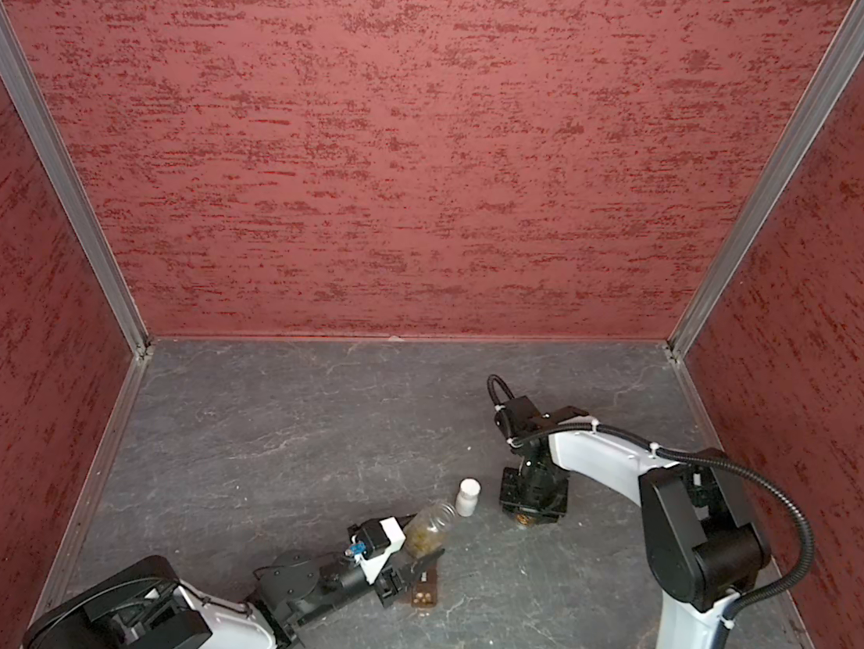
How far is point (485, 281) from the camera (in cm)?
113.7
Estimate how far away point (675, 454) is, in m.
0.56
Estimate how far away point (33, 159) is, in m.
0.92
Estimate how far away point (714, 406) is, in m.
1.16
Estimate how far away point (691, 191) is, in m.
0.99
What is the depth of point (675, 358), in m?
1.26
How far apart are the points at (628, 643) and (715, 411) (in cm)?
55.4
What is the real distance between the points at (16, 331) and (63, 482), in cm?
28.8
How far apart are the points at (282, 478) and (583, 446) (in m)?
0.56
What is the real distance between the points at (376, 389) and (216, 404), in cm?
32.4
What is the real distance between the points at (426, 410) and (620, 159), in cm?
55.5
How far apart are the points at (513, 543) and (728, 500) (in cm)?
45.1
